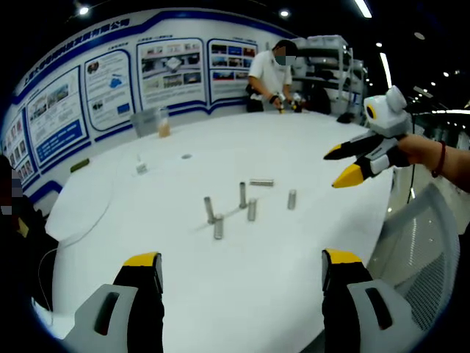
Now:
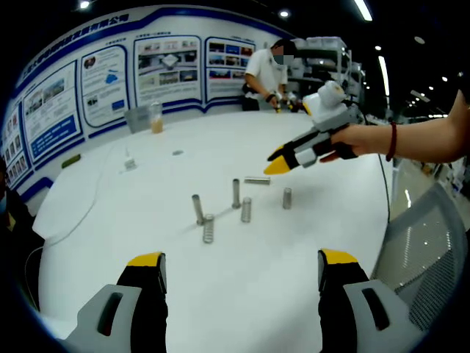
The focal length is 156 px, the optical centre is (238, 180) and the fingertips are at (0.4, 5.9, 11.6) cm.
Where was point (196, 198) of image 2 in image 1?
[207, 200]
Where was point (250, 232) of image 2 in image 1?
[256, 230]
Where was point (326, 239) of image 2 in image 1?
[327, 236]
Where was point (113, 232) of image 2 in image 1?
[128, 233]
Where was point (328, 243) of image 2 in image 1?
[329, 240]
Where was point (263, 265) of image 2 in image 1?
[268, 260]
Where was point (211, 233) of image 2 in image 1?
[221, 231]
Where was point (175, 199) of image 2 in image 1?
[186, 201]
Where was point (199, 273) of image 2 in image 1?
[210, 266]
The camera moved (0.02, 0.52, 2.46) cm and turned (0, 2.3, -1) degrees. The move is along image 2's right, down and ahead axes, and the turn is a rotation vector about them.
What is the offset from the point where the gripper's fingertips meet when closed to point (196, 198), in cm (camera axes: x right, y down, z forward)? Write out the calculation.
In image 1: (207, 200)
Lens distortion: small
With the camera's turn undone = (207, 200) rotated by (0, -2.3, 1) degrees = (200, 200)
Shift in x = 200 − 196 = 4 px, too small to triangulate
Estimated depth ≈ 22.4 cm
Right of the camera ≈ -6.3 cm
Down from the camera ≈ 2.7 cm
Offset = (right, down, depth) − fingertips = (-6.3, 2.7, 22.4) − (0.4, 5.9, 11.6) = (-6.7, -3.2, 10.8) cm
Between the fingers? no
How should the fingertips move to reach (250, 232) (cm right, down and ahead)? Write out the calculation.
In image 1: (256, 230)
Lens distortion: small
With the camera's turn undone = (256, 230) rotated by (0, -2.3, 1) degrees = (249, 230)
Shift in y = 230 − 232 = -2 px, too small to triangulate
Estimated depth ≈ 24.0 cm
Right of the camera ≈ 1.8 cm
Down from the camera ≈ 8.3 cm
Offset = (right, down, depth) − fingertips = (1.8, 8.3, 24.0) − (0.4, 5.9, 11.6) = (1.4, 2.4, 12.4) cm
Between the fingers? no
